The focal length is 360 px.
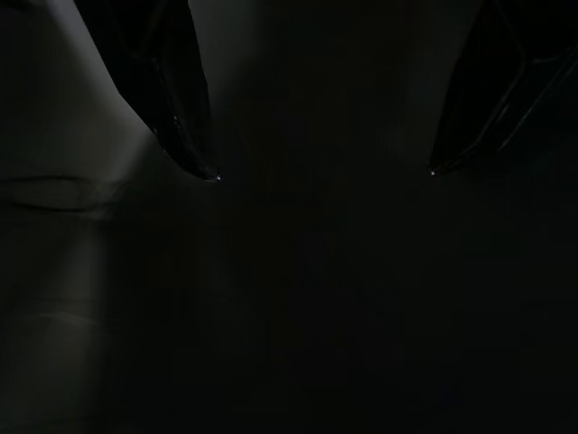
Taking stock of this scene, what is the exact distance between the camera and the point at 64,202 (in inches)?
3.78

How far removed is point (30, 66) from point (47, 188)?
0.103 ft

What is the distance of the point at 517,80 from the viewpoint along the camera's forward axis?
68 mm

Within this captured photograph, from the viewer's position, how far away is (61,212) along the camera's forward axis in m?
0.10

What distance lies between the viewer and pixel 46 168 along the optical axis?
0.286ft

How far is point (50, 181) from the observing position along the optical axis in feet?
0.29

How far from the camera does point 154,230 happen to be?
0.10m

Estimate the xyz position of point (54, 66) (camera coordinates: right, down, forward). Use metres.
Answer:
(-0.049, -0.033, 0.074)

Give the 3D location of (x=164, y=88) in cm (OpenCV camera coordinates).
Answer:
(-2.7, -2.9, 7.6)

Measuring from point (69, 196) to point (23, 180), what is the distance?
0.01m

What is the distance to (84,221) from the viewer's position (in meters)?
0.10

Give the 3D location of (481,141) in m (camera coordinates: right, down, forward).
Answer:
(0.042, -0.018, 0.076)

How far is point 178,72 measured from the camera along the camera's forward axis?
6.6cm

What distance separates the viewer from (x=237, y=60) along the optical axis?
0.292 ft
